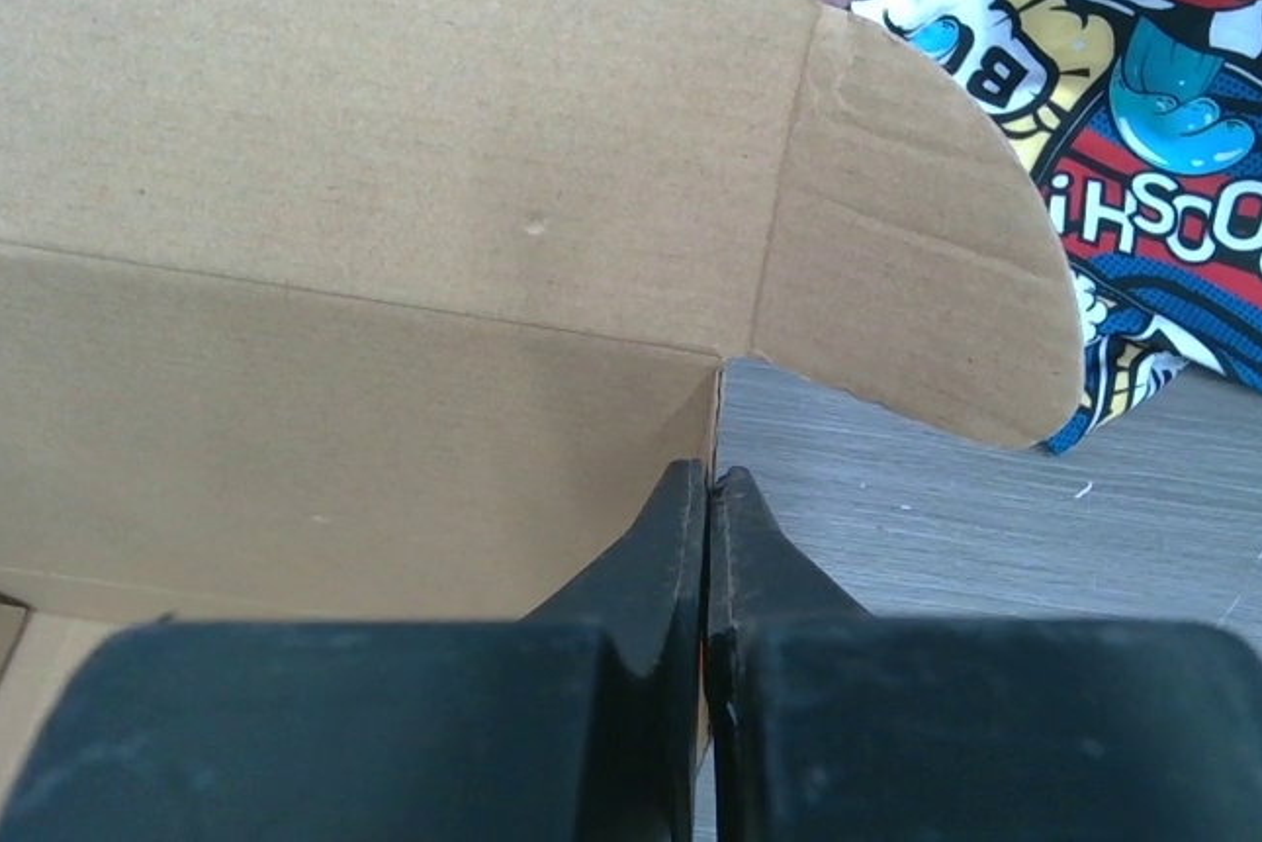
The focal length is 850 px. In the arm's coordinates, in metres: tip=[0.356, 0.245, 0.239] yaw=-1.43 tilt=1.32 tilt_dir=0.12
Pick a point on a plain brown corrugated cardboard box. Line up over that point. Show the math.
Plain brown corrugated cardboard box: at (376, 181)
Spot straight below the gripper: (670, 656)
Offset right in the image ≈ -0.052 m
Offset up in the image ≈ 0.034 m
Image right, in the arm's axes = (cos(yaw), sin(yaw)) = (cos(-1.43), sin(-1.43)) = (0.140, -0.990)
Image up, in the arm's axes = (-sin(yaw), cos(yaw)) = (0.990, 0.140)
Move = offset right × image right + offset up × image up = -0.052 × (0.140, -0.990) + 0.034 × (0.990, 0.140) = (0.026, 0.056) m
Target = tip + move = (0.356, 0.245) + (0.026, 0.056) = (0.382, 0.301) m
Length of the move = √(0.026² + 0.056²) = 0.062 m
Lined up already (within 0.02 m)? 0.062 ≥ 0.02, so no
